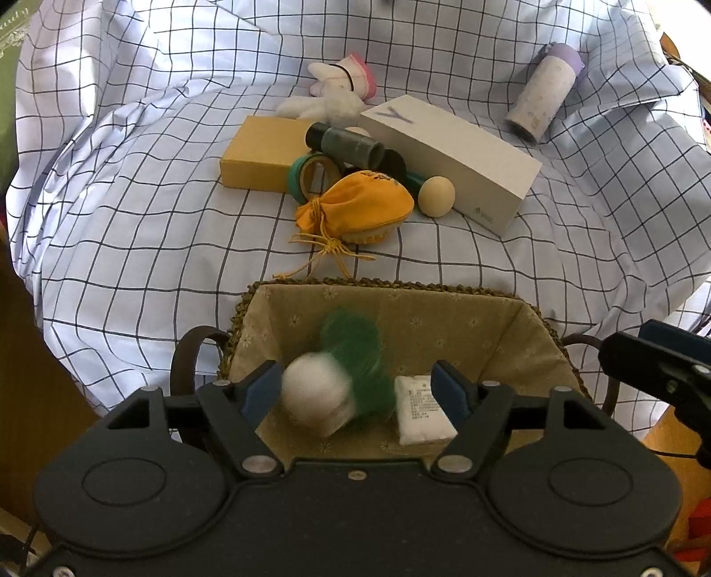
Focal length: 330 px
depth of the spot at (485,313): 25 centimeters
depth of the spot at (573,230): 31 centimeters
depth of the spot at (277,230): 26 centimeters
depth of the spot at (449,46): 39 centimeters
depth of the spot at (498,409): 8 centimeters
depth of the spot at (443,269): 25 centimeters
